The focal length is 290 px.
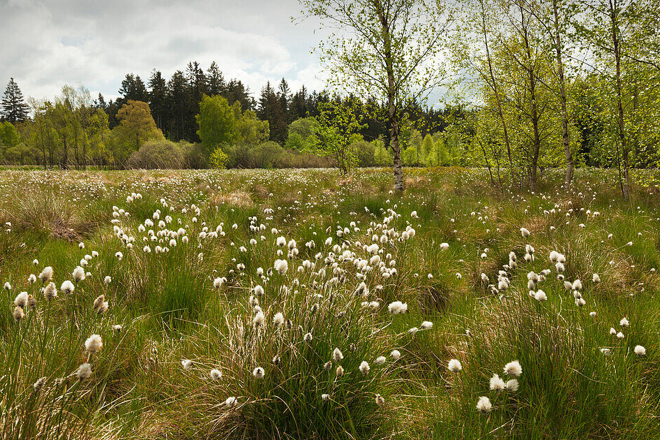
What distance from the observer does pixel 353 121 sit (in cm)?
1401

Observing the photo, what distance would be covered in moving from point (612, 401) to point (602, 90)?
10.6 metres

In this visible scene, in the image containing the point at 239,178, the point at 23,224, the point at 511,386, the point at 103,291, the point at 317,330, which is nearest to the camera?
the point at 511,386

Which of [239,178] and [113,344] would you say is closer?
[113,344]

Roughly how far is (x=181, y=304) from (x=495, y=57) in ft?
49.4

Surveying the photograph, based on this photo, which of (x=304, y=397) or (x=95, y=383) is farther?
(x=95, y=383)

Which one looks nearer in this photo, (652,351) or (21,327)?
(21,327)

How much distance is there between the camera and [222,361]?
1947 mm

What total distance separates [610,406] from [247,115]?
217ft

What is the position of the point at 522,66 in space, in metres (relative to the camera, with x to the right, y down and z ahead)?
(7.72, -6.16, 11.61)

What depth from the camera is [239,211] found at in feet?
23.0

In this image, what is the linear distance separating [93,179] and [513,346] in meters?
16.5

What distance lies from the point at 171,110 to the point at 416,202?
87391mm

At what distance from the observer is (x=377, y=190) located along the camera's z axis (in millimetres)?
12652

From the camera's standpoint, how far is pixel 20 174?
54.9ft

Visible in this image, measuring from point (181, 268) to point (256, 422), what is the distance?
224 cm

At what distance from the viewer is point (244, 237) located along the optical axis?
18.5 feet

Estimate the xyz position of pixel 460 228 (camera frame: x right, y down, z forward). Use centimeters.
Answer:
(288, 16, 649)

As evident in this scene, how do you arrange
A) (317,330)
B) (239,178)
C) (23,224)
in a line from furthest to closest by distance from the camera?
(239,178) > (23,224) > (317,330)

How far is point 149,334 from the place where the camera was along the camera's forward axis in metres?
2.70

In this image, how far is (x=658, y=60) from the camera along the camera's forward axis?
309 inches

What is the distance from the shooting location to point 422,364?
2545 mm

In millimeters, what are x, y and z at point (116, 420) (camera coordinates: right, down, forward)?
(-1161, 1080, 1622)
